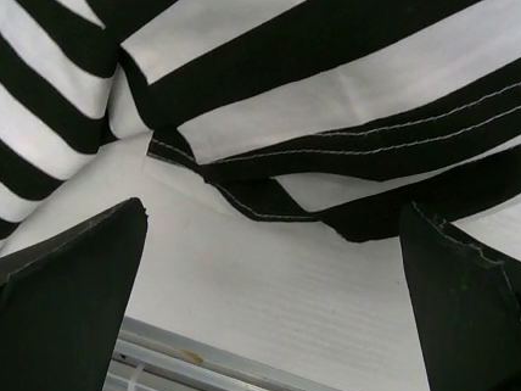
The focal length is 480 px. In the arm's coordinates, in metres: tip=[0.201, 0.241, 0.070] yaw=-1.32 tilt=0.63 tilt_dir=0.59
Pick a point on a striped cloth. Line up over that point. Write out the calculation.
Striped cloth: pixel (352, 42)
Going straight down, the gripper lands at: (293, 184)
Offset right in the picture ≈ 0.024 m
Offset up in the picture ≈ 0.053 m
Picture right, in the arm's axes = (cos(yaw), sin(yaw)) = (cos(-1.32), sin(-1.32)) = (0.248, -0.969)
Picture up, in the arm's axes = (-sin(yaw), cos(yaw)) = (0.969, 0.248)
Move = offset right × picture right + offset up × picture up = 0.024 × (0.248, -0.969) + 0.053 × (0.969, 0.248) = (0.057, -0.010) m
Goal = tip + move = (0.201, 0.241) + (0.057, -0.010) = (0.258, 0.231) m
Distance to move = √(0.057² + (-0.010)²) = 0.058 m
Already lined up (within 0.02 m)? 0.058 ≥ 0.02, so no
